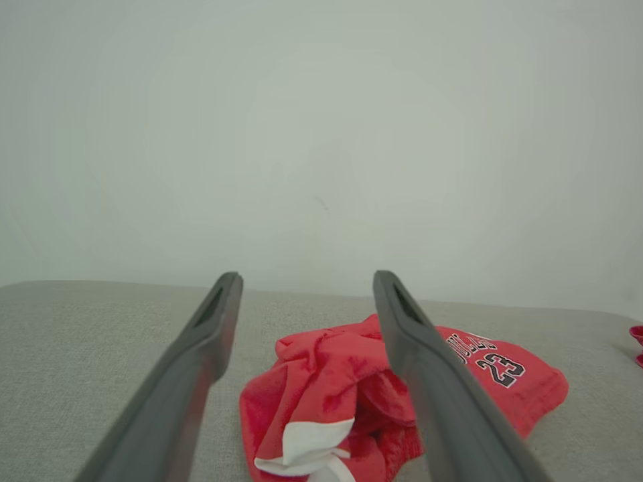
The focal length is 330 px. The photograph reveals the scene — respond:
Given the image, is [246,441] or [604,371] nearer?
[246,441]

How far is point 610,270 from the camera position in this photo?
894mm

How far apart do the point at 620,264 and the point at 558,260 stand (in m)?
0.197

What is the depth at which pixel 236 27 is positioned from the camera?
1.788 feet

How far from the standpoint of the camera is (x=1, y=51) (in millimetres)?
481

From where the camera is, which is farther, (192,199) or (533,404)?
(192,199)

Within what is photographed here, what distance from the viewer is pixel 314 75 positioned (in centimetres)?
59.6

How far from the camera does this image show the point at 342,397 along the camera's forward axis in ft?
0.586

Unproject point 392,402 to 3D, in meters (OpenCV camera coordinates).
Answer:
(0.042, 0.098, 0.208)

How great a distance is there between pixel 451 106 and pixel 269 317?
549 mm

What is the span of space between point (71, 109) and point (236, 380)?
56.5 centimetres

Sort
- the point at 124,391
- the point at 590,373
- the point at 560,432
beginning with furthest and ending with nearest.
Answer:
1. the point at 590,373
2. the point at 560,432
3. the point at 124,391

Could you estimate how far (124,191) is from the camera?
602 mm

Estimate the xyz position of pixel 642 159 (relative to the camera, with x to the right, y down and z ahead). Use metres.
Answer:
(0.738, -0.187, 0.779)

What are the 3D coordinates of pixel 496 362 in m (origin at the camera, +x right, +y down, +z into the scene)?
(0.145, 0.101, 0.288)

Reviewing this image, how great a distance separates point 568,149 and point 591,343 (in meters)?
0.472

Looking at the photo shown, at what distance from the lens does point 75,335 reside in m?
0.304

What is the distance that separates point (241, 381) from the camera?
0.916ft

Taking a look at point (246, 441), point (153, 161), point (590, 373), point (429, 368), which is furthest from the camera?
point (153, 161)

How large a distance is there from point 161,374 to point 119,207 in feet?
2.157

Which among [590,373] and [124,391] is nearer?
[124,391]

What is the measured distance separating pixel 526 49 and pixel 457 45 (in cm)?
14.8

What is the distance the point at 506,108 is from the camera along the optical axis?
683mm
